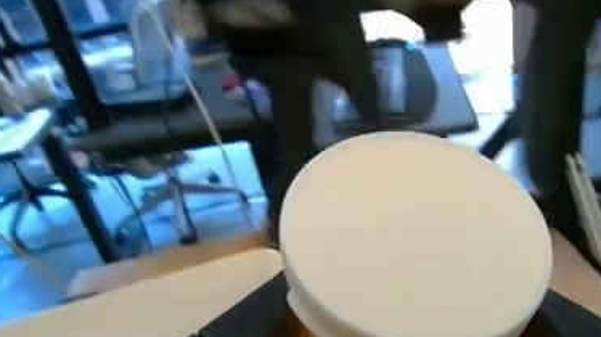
[INFO] depth order pixel (x=106, y=211) vs pixel (x=182, y=255) - farther: pixel (x=106, y=211)
[INFO] pixel (x=161, y=188) distance to camera (m): 2.90
[INFO] pixel (x=26, y=255) to pixel (x=156, y=137) dist (m): 2.14
